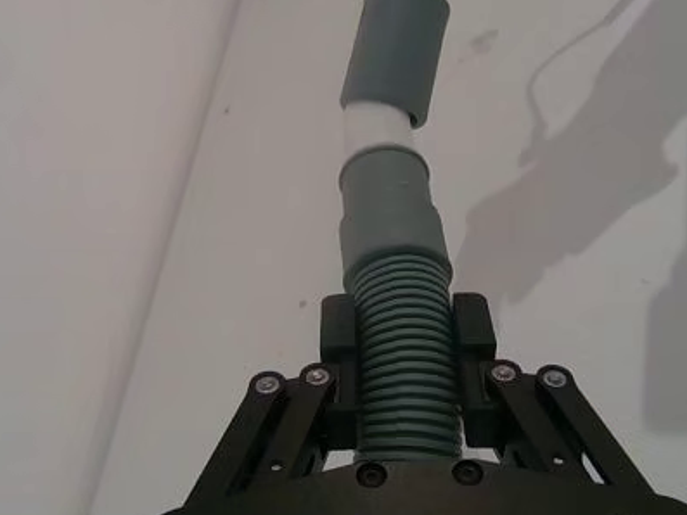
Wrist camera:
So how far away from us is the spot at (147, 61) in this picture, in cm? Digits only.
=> 66.6
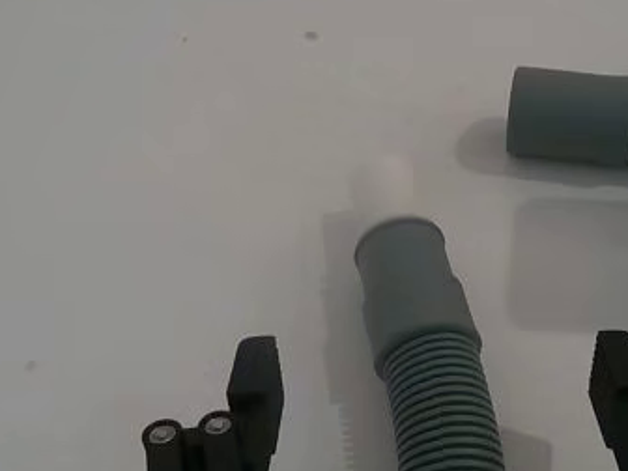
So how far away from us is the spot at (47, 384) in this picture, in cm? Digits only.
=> 16.2
